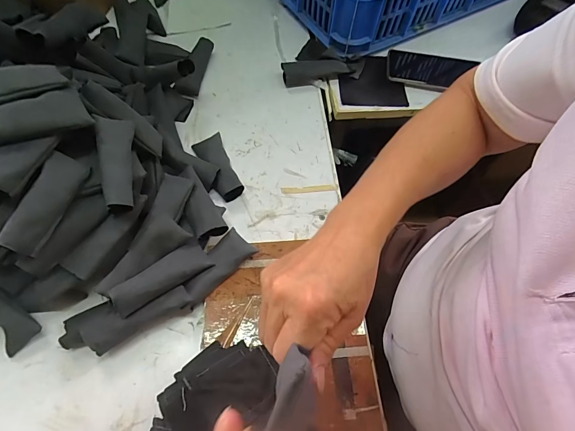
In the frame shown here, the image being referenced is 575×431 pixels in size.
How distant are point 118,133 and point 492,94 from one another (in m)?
0.364

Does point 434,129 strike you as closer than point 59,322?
Yes

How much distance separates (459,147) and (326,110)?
0.950 feet

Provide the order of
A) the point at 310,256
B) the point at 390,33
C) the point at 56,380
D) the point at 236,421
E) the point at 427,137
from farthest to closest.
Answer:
the point at 390,33 > the point at 56,380 > the point at 427,137 > the point at 310,256 > the point at 236,421

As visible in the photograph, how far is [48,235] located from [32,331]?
0.111 m

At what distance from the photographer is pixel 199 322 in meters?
0.387

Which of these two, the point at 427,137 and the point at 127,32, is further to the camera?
the point at 127,32

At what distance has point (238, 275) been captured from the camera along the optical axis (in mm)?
403

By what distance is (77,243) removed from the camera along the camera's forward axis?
0.358 metres

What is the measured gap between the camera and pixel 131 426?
34.1 cm

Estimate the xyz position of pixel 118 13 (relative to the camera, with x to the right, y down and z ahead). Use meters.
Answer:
(-0.299, -0.359, 0.607)

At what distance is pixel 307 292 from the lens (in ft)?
0.668

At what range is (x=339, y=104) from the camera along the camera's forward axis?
1.752 ft

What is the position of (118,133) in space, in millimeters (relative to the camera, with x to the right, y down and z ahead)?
(-184, -89, 372)

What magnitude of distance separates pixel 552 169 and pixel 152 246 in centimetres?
35.5

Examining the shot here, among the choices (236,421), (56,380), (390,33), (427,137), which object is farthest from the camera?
(390,33)

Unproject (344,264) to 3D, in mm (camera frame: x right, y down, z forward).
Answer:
(37, 32, 222)

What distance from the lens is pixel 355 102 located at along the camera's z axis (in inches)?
21.19

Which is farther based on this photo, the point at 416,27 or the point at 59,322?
the point at 416,27

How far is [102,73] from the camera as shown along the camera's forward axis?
461mm

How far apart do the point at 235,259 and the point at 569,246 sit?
295 mm

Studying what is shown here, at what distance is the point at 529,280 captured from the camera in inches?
8.82

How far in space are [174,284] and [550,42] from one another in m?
0.389
